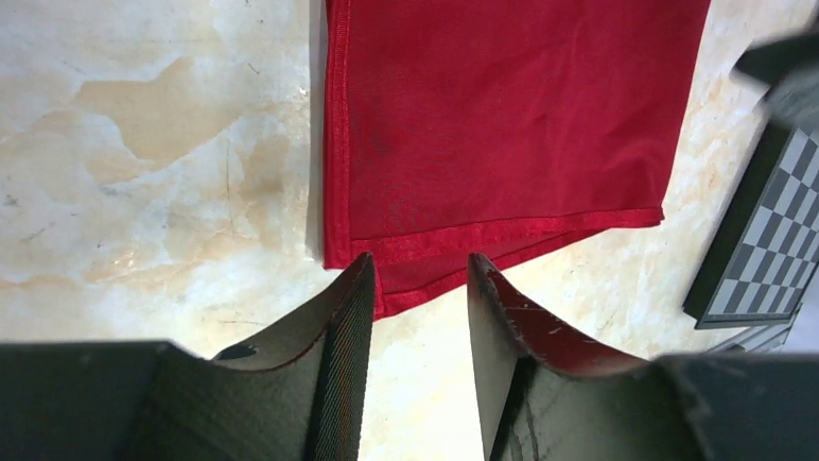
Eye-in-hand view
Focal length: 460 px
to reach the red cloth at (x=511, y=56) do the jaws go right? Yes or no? yes
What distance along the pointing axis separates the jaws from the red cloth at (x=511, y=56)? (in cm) around 10.4 centimeters
